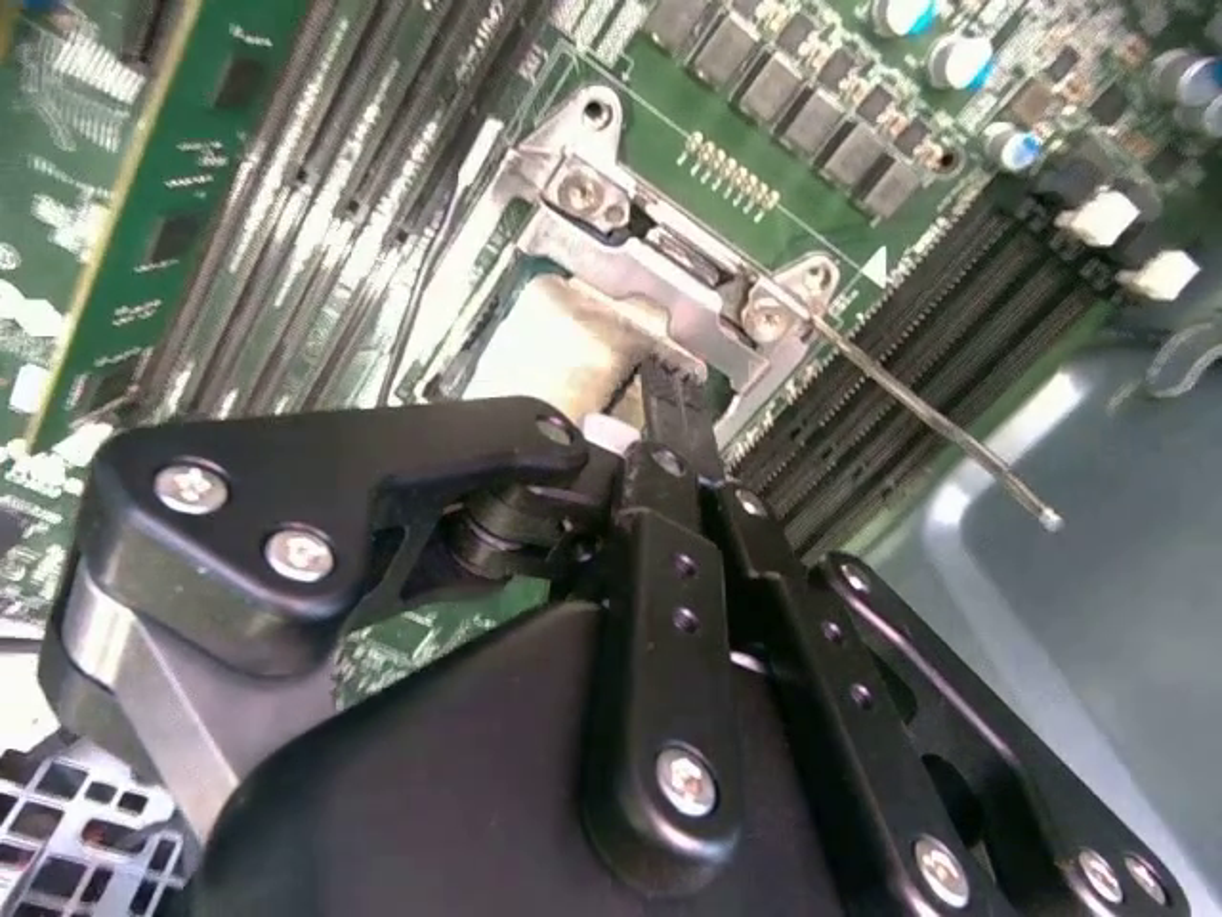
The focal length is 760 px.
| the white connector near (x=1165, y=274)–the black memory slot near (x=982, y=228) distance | 0.034 metres |
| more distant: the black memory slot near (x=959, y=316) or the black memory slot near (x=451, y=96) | the black memory slot near (x=959, y=316) |
